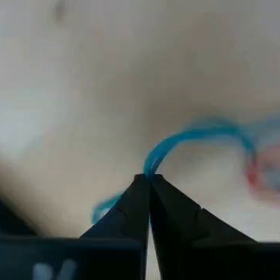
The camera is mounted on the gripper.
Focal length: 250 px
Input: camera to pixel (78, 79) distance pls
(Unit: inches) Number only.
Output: 4.0
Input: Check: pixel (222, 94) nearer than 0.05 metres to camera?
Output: no
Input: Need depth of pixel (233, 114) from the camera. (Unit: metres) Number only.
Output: 0.101
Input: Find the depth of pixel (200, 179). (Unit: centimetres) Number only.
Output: 11.8
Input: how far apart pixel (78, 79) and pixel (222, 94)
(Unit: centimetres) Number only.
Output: 5.7
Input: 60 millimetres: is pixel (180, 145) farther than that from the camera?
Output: yes
